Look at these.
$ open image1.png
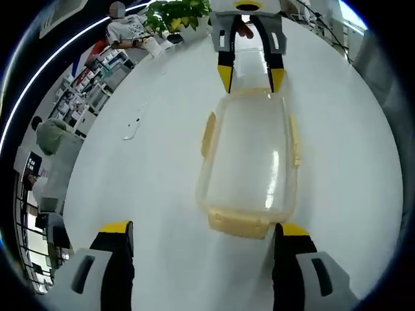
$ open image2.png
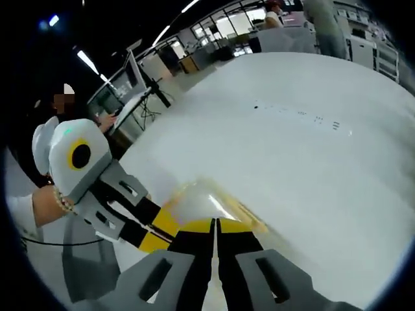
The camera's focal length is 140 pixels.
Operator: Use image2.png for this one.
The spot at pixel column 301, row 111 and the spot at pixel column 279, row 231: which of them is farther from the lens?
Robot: From the camera's viewpoint, the farther of the spot at pixel column 301, row 111 and the spot at pixel column 279, row 231 is the spot at pixel column 301, row 111.
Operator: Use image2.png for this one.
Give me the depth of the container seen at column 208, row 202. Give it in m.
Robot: The range from the camera to the container seen at column 208, row 202 is 0.239 m.
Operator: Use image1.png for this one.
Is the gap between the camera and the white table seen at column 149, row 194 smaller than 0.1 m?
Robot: No.
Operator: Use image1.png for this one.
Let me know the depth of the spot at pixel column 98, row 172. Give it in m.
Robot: The spot at pixel column 98, row 172 appears at a camera distance of 0.305 m.
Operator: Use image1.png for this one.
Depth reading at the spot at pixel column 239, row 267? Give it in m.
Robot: The estimated depth of the spot at pixel column 239, row 267 from the camera is 0.108 m.
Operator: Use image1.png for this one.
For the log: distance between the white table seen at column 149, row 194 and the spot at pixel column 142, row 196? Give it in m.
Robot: Straight-line distance, the white table seen at column 149, row 194 to the spot at pixel column 142, row 196: 0.017 m.
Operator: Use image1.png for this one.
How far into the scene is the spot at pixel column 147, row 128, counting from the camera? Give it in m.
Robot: From the lens, the spot at pixel column 147, row 128 is about 0.270 m away.
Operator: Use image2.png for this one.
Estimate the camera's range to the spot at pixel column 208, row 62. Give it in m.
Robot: The estimated depth of the spot at pixel column 208, row 62 from the camera is 4.105 m.
